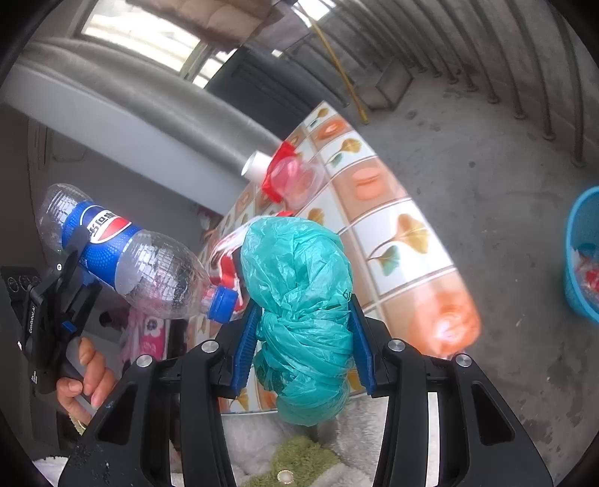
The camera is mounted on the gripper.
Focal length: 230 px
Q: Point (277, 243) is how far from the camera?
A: 4.6 in
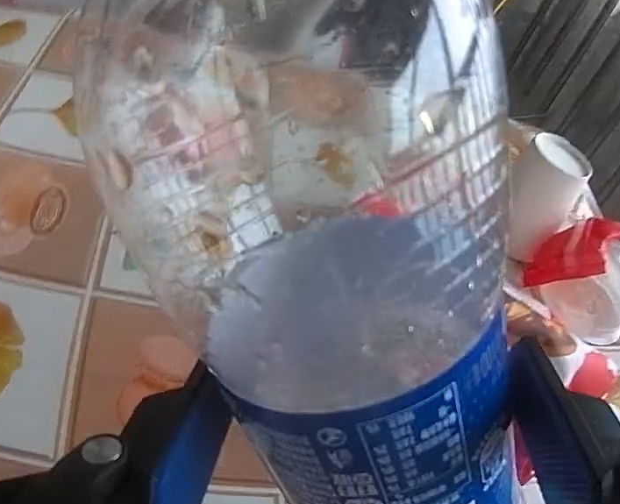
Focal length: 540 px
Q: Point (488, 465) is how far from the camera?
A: 3.8 in
